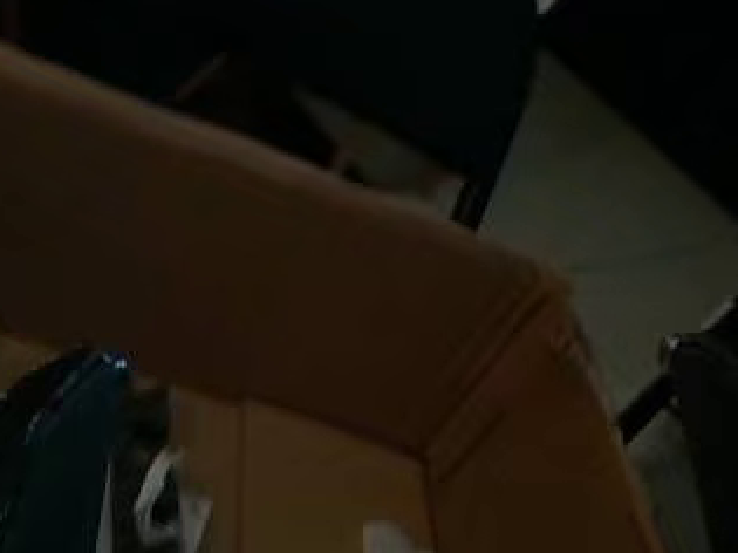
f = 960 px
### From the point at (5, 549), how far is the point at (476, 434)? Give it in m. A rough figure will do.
0.45 meters

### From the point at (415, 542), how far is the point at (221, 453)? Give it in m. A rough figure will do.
0.11 meters

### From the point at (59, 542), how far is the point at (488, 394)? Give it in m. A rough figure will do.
0.43 meters

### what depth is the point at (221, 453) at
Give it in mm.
492 millimeters

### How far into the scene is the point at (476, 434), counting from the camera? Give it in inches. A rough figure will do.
20 inches

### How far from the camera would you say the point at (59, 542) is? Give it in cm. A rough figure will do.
9 centimeters

